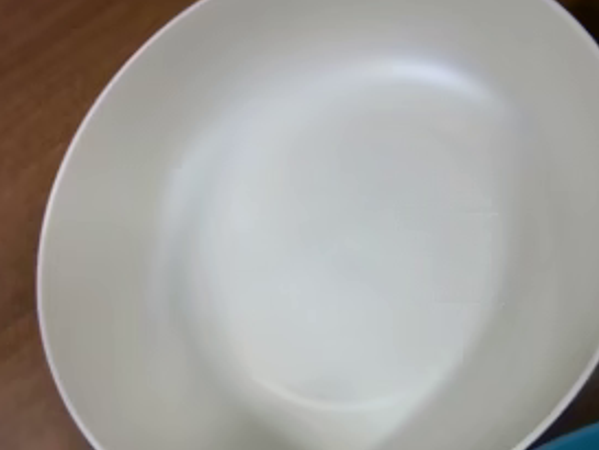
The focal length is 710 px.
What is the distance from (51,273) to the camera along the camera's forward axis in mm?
259

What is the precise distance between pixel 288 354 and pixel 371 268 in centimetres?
4.4

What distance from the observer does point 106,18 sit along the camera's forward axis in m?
0.375

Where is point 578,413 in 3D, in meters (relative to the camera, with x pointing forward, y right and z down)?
(0.218, 0.090, 0.061)

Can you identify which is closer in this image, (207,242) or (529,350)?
(529,350)

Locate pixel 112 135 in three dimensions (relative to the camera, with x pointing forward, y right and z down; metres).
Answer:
(0.283, -0.069, -0.033)

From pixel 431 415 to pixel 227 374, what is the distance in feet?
0.260

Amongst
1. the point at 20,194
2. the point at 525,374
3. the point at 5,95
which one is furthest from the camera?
the point at 5,95

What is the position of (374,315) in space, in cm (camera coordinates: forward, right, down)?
(25.6, 2.8, 3.3)

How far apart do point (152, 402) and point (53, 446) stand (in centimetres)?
6.6

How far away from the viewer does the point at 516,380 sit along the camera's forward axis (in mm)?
215

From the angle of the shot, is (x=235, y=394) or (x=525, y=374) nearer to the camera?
(x=525, y=374)

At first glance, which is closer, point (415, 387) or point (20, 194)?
point (415, 387)

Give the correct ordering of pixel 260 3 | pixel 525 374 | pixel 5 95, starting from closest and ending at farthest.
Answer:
pixel 525 374 < pixel 260 3 < pixel 5 95

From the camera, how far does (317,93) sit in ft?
0.980

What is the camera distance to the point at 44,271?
0.847 ft

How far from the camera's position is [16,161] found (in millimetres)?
357

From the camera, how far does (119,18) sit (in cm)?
37.2

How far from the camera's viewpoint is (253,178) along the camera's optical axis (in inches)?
11.69

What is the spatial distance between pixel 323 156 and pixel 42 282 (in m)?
0.114

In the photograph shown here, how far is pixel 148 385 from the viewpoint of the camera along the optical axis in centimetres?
25.3

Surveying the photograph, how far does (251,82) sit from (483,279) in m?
0.125

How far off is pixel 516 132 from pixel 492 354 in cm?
8.3
